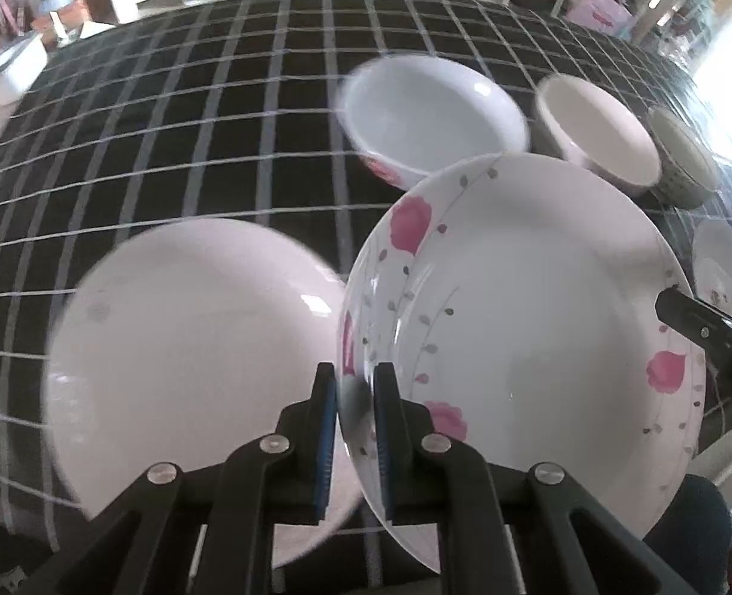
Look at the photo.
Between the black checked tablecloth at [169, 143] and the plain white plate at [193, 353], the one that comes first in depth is the plain white plate.
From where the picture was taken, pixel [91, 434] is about 0.146 metres away.
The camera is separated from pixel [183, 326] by 0.176 metres.
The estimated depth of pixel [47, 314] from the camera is 0.183 metres.
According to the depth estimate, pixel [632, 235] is 0.150 metres from the camera.
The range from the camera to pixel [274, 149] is 0.242 metres.
